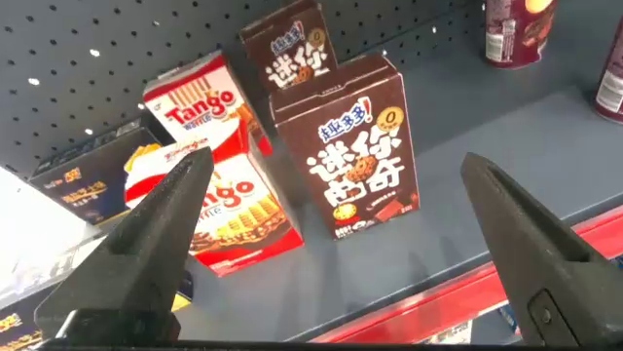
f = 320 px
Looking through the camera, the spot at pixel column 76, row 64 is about 13.8 in away.
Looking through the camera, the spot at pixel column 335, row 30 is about 15.8 in away.
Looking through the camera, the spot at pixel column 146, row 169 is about 10.0 in away.
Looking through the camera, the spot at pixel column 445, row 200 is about 12.2 in away.
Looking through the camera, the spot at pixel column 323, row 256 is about 12.3 in away.
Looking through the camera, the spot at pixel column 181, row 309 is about 12.6 in away.
